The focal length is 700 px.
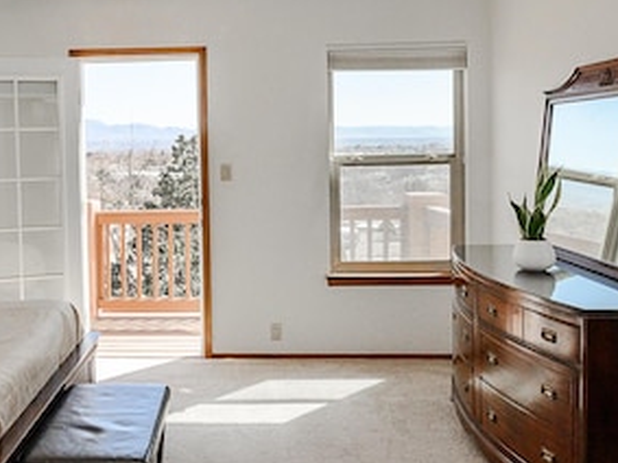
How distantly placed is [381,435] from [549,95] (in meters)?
1.95

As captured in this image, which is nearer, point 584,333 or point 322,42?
point 584,333

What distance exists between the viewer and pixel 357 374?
4690mm

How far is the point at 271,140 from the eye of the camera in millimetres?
4804

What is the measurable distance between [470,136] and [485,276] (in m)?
1.81

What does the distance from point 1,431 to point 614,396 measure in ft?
6.91

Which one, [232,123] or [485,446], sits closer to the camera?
[485,446]

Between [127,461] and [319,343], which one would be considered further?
[319,343]

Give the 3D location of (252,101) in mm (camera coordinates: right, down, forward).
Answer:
(-398, -892, 4760)

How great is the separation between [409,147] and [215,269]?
157 centimetres

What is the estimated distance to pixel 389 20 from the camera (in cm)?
479

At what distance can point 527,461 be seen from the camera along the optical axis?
307 cm

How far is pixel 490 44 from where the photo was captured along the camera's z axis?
4854 mm

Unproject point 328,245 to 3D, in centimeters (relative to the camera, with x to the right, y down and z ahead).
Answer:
(11, 9, 491)

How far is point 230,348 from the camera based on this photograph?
4.94m

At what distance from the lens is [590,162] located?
346 cm

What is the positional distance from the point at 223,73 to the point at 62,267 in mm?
1745

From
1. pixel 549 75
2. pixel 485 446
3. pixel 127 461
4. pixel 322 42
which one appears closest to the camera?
pixel 127 461

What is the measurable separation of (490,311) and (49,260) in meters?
2.89

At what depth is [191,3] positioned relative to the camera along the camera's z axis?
15.3 ft

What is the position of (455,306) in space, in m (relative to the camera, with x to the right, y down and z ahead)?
(0.74, 0.38, 3.98)

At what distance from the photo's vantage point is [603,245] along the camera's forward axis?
3.31 metres

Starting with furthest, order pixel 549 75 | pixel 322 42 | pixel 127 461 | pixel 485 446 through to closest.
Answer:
1. pixel 322 42
2. pixel 549 75
3. pixel 485 446
4. pixel 127 461
